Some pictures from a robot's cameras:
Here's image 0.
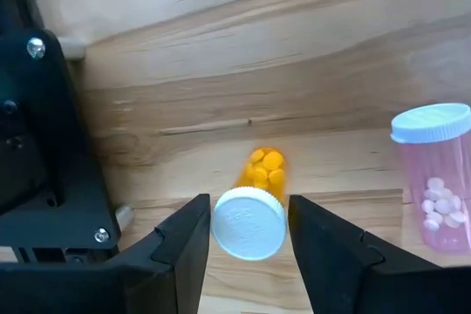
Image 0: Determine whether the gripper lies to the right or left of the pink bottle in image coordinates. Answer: left
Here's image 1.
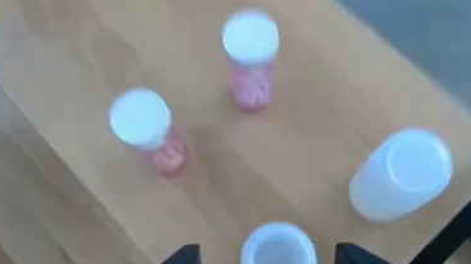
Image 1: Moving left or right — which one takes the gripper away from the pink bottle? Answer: right
